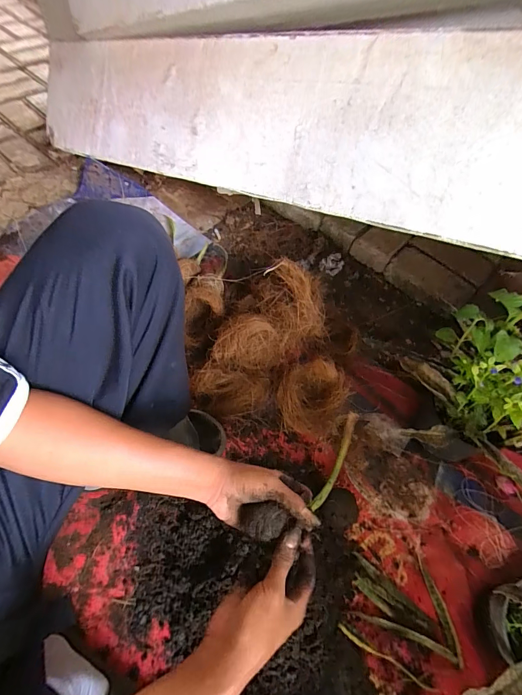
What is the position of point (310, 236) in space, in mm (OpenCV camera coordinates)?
(133, -298, 926)

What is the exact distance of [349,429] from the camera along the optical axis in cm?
42.2

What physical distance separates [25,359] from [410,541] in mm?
635

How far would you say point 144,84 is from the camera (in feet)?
2.434

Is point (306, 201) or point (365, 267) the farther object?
point (365, 267)

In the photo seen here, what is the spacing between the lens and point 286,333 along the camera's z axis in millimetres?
639

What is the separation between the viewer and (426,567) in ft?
1.881

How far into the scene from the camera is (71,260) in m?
0.315

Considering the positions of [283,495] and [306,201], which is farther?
[306,201]

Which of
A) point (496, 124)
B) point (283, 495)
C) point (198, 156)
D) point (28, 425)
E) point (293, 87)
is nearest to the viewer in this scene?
point (28, 425)

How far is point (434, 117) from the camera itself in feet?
1.619

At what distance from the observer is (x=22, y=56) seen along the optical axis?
133.4 cm

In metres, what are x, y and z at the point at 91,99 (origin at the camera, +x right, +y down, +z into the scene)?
(-0.415, -0.606, 0.842)

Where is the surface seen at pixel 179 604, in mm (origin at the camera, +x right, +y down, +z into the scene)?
(-120, 377, 507)

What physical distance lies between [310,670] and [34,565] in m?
0.389

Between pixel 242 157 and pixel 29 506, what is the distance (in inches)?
25.19

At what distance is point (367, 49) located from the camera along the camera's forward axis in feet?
1.687

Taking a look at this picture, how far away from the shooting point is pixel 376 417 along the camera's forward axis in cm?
69.4

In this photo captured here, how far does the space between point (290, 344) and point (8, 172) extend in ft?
3.195

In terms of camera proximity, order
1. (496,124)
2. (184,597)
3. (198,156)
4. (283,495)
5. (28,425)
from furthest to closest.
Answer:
(198,156) → (184,597) → (496,124) → (283,495) → (28,425)

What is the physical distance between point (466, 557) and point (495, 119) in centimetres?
67.1

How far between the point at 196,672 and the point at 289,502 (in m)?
0.153

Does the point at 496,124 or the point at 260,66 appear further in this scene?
the point at 260,66
